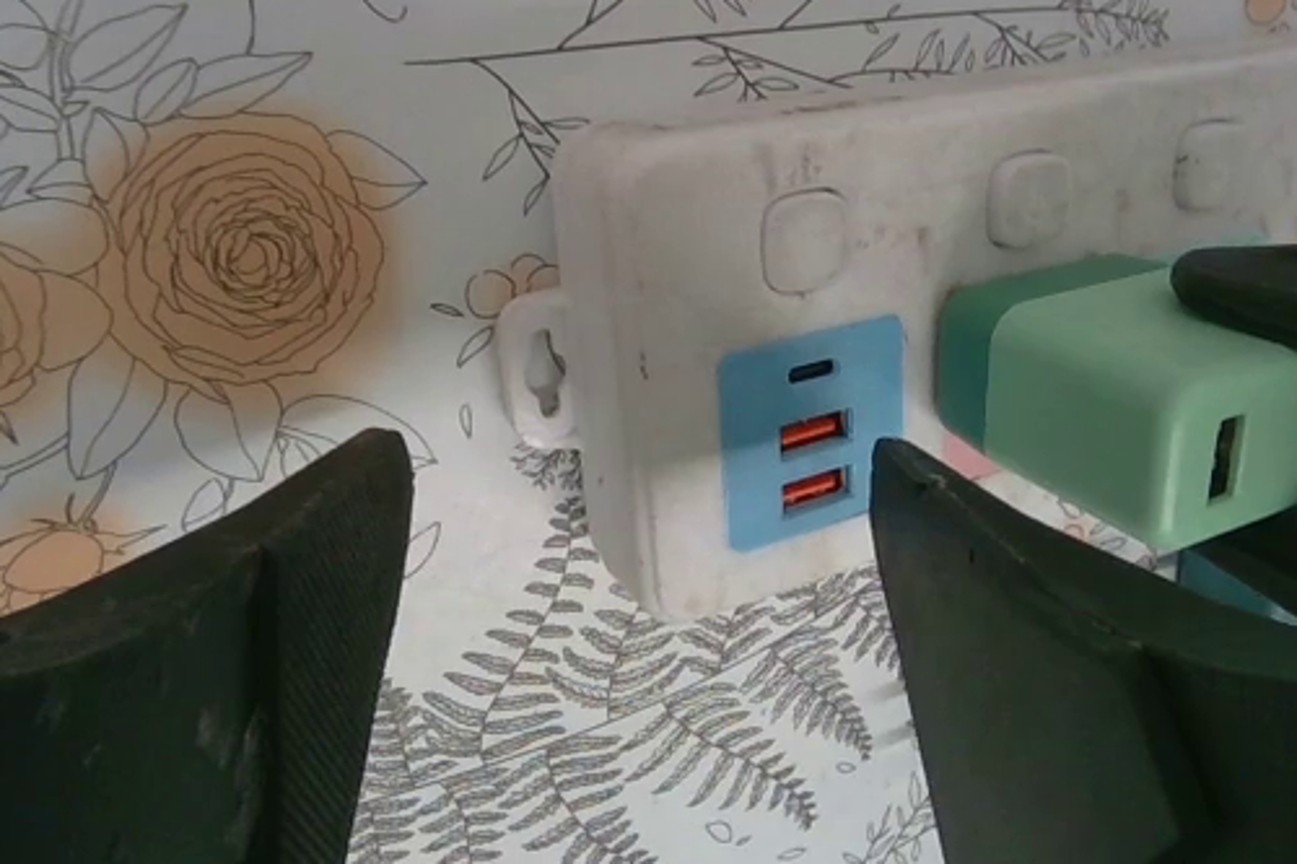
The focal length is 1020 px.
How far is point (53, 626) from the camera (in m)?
0.077
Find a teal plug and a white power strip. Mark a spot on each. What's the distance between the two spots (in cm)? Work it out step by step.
Teal plug: pixel (1184, 426), depth ≈ 12.6 cm
White power strip: pixel (717, 240), depth ≈ 14.6 cm
Gap in the image plane ≈ 6.2 cm
Depth gap = 14.6 − 12.6 = 2.0 cm
Distance = √(gap in the image plane² + depth gap²) = √(6.2² + 2.0²) = 6.5 cm
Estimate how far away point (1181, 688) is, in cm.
6.3
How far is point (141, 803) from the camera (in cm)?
6.9
